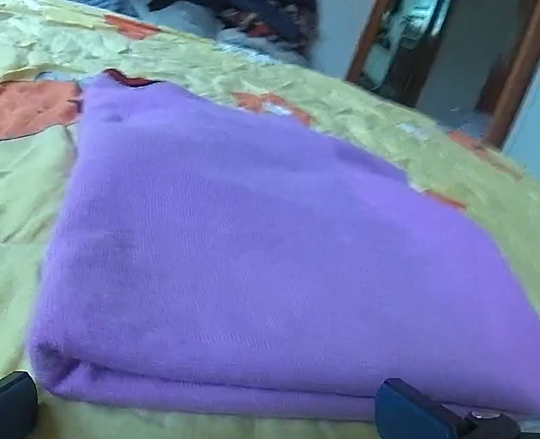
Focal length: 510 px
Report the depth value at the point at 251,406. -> 15.7 centimeters
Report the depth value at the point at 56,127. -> 31.0 centimeters
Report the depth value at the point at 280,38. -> 216.5 centimeters
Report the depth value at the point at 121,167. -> 21.7 centimeters
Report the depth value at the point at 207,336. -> 15.8 centimeters
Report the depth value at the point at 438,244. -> 26.6 centimeters
